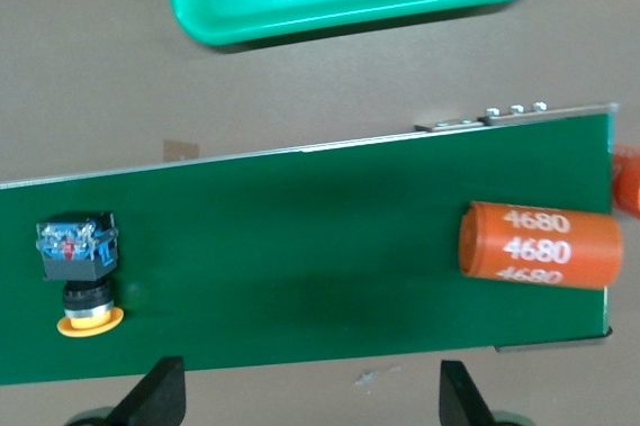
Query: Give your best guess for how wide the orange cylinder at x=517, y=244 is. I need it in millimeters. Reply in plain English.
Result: To grasp the orange cylinder at x=517, y=244, the gripper must open about 47 millimeters.
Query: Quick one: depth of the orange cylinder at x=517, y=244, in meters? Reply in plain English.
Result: The camera sees the orange cylinder at x=517, y=244 at a depth of 0.252 meters.
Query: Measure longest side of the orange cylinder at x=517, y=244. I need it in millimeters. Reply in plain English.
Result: The actual length of the orange cylinder at x=517, y=244 is close to 96 millimeters.
